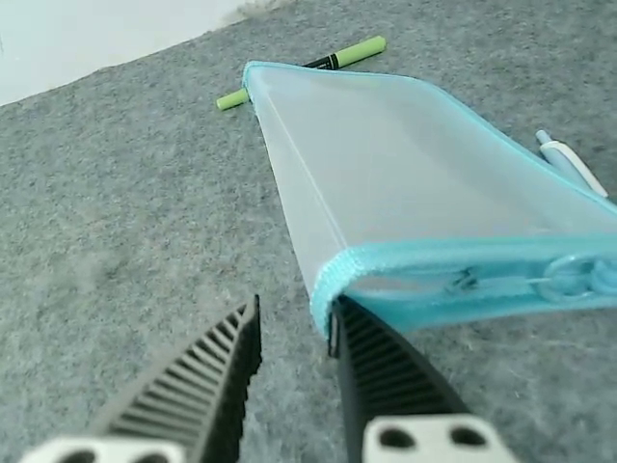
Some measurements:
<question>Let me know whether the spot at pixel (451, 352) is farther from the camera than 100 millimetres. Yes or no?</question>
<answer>Yes.</answer>
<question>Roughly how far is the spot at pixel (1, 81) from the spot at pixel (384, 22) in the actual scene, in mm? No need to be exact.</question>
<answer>Roughly 348 millimetres.</answer>
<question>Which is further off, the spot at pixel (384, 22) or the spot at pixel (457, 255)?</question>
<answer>The spot at pixel (384, 22).</answer>
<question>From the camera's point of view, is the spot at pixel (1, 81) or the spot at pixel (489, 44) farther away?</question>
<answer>The spot at pixel (1, 81).</answer>
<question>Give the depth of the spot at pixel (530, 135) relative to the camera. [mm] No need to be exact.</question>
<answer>Roughly 270 millimetres.</answer>
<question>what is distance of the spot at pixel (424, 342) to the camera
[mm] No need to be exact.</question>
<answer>Roughly 211 millimetres.</answer>
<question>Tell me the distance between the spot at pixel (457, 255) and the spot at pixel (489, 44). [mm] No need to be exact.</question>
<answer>Roughly 272 millimetres.</answer>
